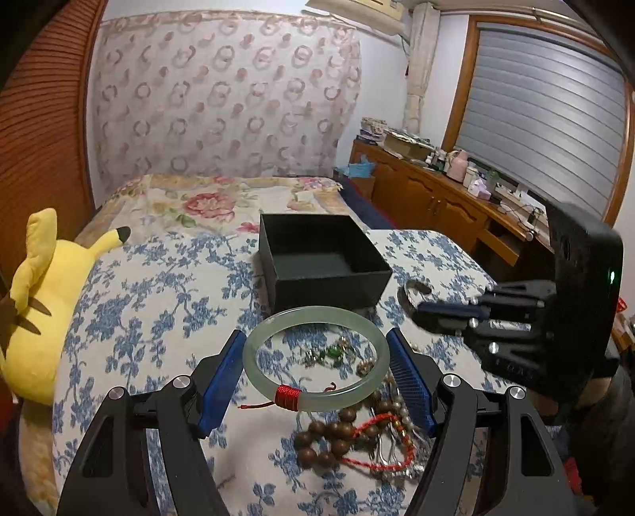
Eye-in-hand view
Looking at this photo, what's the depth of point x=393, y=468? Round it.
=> roughly 14 cm
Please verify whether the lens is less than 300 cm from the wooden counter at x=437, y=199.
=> yes
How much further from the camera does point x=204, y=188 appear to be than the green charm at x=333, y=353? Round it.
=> roughly 92 cm
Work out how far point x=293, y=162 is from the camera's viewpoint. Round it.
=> roughly 206 cm
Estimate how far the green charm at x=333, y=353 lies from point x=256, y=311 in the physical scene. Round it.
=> roughly 9 cm
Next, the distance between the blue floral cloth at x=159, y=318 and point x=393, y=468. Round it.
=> roughly 26 cm
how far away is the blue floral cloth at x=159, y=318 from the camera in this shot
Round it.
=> roughly 22 cm
